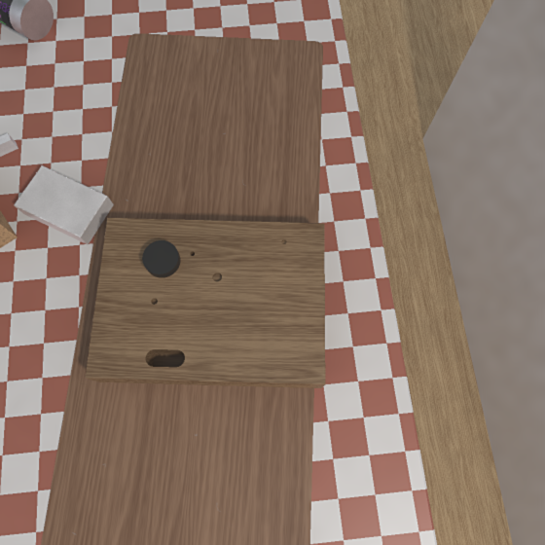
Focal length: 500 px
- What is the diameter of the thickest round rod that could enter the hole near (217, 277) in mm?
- 8 millimeters
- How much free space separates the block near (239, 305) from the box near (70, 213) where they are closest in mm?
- 20 millimeters
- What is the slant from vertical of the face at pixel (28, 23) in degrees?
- 0°
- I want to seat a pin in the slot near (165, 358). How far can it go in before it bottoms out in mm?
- 27 millimeters
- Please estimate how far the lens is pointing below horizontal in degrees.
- 72°
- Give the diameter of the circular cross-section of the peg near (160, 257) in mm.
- 31 millimeters
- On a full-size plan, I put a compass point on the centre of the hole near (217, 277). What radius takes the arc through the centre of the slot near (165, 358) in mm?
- 80 millimeters
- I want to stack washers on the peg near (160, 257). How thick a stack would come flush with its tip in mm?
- 10 millimeters
